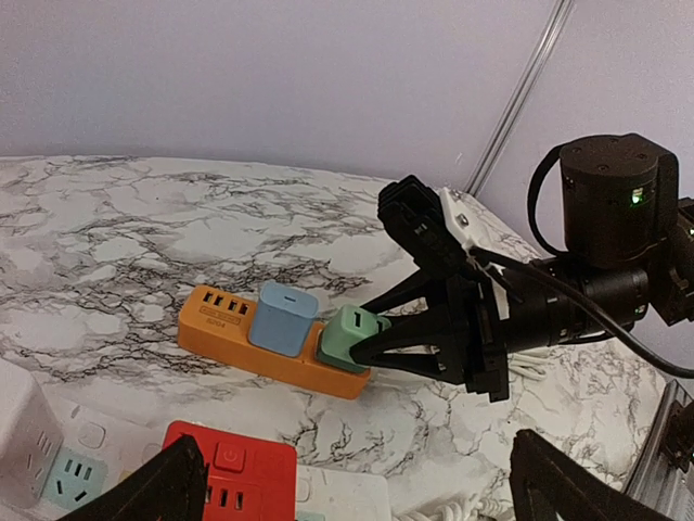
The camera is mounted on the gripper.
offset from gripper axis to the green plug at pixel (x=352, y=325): 0.2 cm left; 5.0 cm down.
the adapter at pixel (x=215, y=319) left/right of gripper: Left.
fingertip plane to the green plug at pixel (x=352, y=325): 14.5 cm.
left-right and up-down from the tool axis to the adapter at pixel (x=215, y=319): 10.9 cm left; 6.2 cm down.
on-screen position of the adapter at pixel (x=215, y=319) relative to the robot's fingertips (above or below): Above.
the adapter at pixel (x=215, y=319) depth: 27.0 cm.
